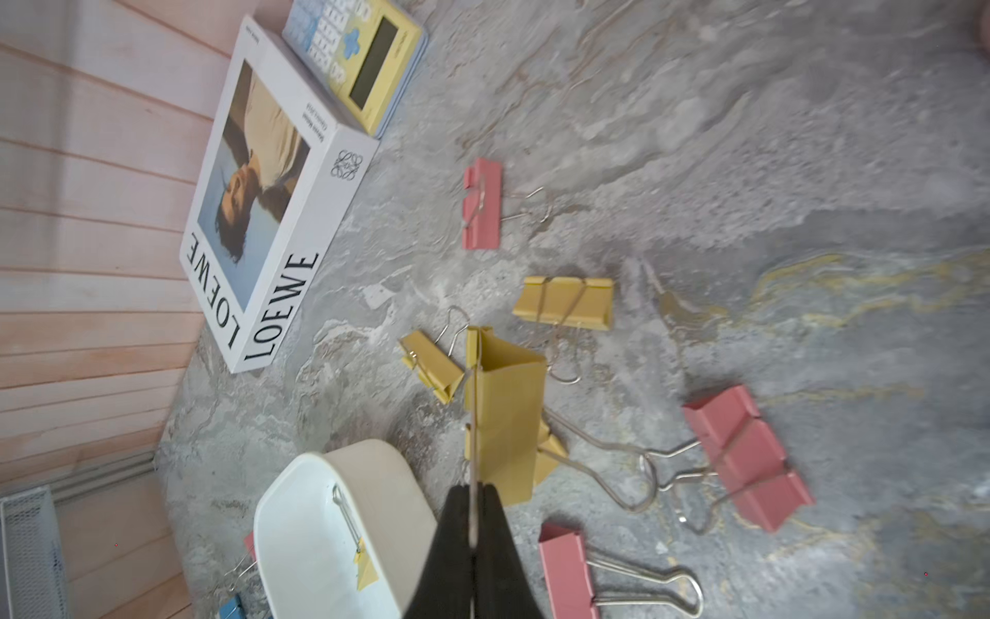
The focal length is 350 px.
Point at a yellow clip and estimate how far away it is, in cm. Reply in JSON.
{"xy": [572, 302], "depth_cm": 18.9}
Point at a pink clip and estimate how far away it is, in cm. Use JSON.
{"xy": [482, 177], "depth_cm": 21.2}
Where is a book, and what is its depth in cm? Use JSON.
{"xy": [290, 151], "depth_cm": 28.4}
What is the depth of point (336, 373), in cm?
33.1
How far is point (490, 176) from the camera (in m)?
0.215
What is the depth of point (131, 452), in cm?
68.6
